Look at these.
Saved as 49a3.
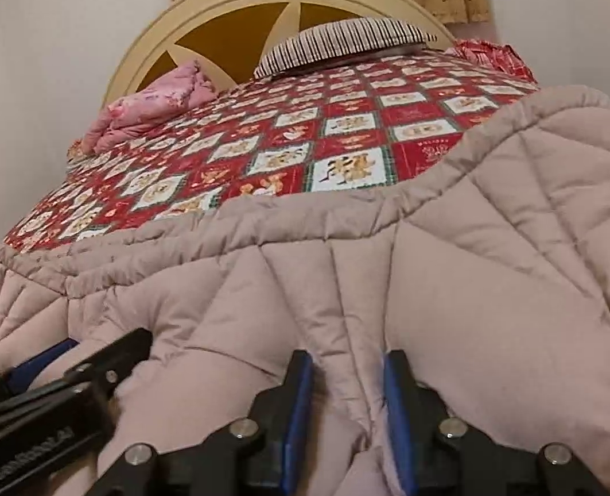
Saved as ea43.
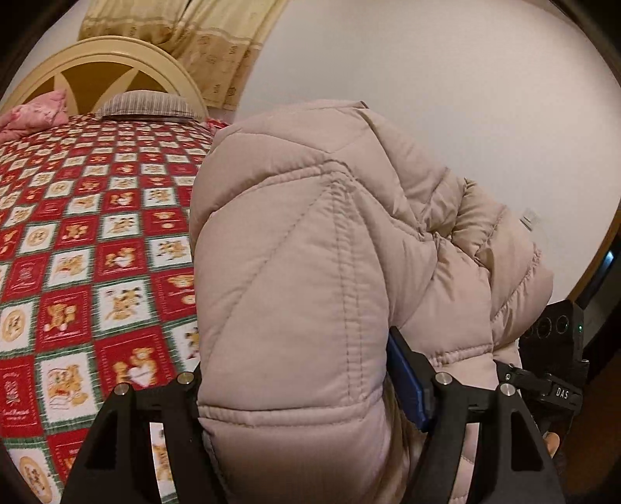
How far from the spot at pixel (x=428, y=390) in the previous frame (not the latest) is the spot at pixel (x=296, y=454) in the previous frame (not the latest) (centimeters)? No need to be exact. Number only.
4

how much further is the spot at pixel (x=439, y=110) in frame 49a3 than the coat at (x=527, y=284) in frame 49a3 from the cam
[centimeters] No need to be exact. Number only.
37

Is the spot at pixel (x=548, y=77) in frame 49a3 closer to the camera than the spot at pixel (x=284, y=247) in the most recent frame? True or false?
false

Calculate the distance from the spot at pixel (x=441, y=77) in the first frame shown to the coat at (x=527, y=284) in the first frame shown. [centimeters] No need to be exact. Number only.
72

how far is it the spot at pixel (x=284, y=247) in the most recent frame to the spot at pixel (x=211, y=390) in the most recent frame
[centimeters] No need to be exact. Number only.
6

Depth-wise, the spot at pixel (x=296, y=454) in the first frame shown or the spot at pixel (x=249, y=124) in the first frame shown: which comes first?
spot at pixel (x=296, y=454) in the first frame shown

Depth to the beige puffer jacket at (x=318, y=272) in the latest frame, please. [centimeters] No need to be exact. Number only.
9

